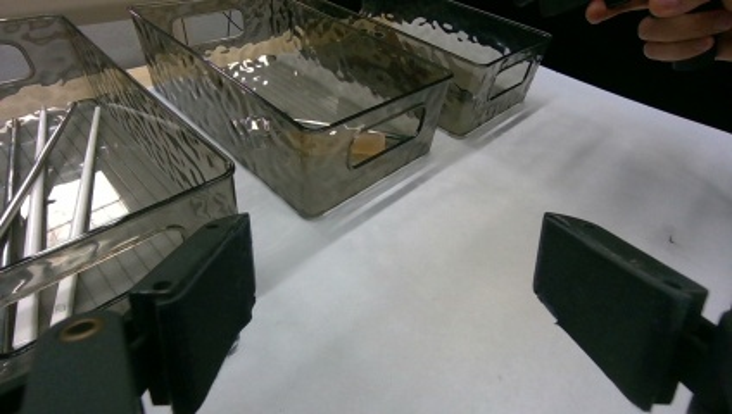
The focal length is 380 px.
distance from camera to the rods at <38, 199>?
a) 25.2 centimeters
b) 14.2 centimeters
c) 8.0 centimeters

a) 25.2 centimeters

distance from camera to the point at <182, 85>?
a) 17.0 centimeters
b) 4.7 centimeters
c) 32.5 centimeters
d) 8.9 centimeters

c) 32.5 centimeters

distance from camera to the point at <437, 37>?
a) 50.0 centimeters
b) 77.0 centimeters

a) 50.0 centimeters

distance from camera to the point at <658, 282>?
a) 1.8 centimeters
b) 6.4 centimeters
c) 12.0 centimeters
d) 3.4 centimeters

b) 6.4 centimeters

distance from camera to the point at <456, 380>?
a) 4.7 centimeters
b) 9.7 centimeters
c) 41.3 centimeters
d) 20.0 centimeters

d) 20.0 centimeters

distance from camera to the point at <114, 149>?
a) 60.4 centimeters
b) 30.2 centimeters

b) 30.2 centimeters

